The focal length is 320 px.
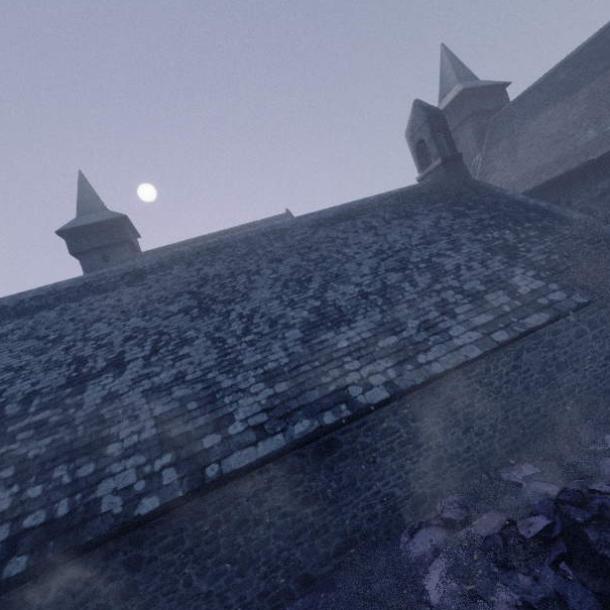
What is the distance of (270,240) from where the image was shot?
41.6 feet

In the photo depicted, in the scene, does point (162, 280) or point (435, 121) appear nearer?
point (162, 280)

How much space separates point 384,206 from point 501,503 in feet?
37.3

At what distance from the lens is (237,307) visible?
951 centimetres

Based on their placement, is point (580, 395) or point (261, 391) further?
point (580, 395)

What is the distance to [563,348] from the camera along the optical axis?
861cm

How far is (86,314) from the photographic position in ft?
32.8

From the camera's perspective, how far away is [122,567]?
5452 mm

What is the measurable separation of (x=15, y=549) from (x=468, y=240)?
548 inches

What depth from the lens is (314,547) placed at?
6348 millimetres

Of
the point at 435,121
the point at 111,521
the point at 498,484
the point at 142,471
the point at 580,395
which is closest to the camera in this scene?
the point at 111,521

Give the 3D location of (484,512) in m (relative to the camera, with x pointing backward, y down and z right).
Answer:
(-6.48, 4.24, 3.66)

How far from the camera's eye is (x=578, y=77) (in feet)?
53.6

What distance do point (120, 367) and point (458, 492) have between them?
28.3 ft

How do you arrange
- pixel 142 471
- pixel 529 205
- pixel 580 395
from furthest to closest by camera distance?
pixel 529 205, pixel 580 395, pixel 142 471

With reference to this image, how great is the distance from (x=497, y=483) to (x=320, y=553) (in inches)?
160

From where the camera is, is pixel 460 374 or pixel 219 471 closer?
pixel 219 471

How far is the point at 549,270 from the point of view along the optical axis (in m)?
9.91

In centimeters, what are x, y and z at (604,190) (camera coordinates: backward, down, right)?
(-1447, -514, 1354)

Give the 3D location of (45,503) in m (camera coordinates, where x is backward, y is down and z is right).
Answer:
(-5.71, 3.61, -4.72)

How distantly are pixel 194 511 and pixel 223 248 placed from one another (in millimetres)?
9083

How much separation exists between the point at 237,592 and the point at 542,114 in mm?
24813

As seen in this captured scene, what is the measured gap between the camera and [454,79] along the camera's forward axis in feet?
75.6
